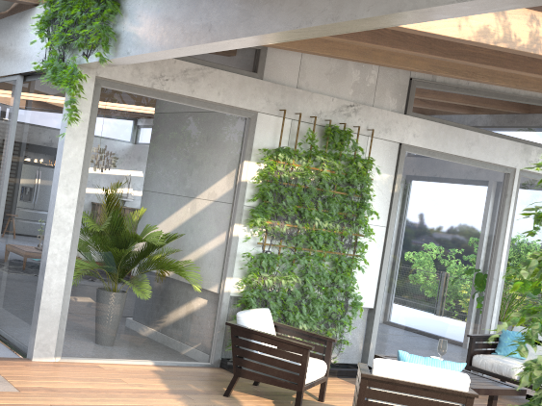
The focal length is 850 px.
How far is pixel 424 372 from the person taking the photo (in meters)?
6.03

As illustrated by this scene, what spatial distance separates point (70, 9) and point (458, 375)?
4.45 m

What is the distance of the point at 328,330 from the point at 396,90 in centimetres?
281

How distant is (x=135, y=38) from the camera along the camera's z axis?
659cm

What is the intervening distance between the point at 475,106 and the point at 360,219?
2.39 meters

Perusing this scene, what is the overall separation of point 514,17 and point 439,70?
1994mm

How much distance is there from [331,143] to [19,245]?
343 centimetres

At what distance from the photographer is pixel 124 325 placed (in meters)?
8.12

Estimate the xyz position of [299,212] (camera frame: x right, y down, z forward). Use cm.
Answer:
(30, 10, 901)

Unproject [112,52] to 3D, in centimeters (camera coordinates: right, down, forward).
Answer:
(-130, -123, 692)

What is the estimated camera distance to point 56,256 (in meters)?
7.61

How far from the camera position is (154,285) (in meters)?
8.27

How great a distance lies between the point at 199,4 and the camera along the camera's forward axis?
5.81 metres

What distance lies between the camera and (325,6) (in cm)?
466

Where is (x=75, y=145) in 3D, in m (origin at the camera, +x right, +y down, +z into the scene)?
(-1.77, -0.52, 7.63)

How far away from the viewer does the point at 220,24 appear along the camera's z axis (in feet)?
18.2

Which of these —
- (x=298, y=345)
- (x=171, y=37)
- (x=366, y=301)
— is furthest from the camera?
(x=366, y=301)

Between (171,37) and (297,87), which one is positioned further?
(297,87)

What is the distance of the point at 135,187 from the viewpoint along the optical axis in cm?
807

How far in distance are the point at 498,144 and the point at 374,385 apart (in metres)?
5.50

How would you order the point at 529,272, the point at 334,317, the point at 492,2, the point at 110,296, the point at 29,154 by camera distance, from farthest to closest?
the point at 334,317
the point at 29,154
the point at 110,296
the point at 492,2
the point at 529,272

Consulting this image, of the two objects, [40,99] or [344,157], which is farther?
[344,157]

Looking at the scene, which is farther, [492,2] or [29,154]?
[29,154]
